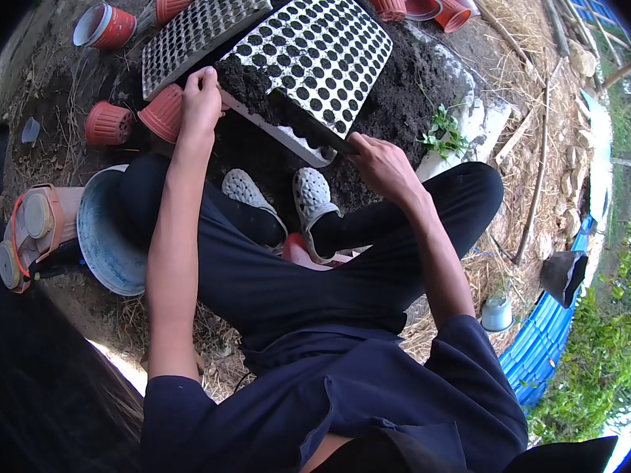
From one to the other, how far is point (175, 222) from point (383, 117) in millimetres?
615

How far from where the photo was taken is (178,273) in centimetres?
27.7

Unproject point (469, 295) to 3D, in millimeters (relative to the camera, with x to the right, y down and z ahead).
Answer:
(270, 103, 357)

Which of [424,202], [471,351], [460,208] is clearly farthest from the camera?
[460,208]

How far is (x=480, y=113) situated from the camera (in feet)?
2.379

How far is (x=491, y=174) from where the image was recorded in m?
0.386

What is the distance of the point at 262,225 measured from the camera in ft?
2.014

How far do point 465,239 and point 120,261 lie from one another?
0.856 metres

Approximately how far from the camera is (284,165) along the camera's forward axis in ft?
2.356

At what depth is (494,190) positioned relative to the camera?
15.29 inches

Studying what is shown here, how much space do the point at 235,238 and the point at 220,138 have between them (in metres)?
0.450

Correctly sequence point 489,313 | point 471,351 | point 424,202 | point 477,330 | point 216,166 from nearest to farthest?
point 471,351 → point 477,330 → point 424,202 → point 216,166 → point 489,313

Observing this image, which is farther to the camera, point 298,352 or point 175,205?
point 298,352

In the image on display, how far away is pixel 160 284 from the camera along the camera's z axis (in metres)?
0.265

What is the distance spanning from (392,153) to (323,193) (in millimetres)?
340

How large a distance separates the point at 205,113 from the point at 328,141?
0.229 m

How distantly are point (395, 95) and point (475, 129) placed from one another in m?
0.408

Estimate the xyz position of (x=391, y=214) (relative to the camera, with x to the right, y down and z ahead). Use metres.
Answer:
(0.174, -0.051, 0.535)

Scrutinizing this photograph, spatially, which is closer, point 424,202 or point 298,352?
point 424,202

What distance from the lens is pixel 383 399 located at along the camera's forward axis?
0.223 metres

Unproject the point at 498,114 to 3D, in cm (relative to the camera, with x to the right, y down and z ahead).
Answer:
(78.0, -53.1, 72.6)

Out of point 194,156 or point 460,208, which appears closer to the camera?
point 194,156

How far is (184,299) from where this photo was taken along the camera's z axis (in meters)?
0.287
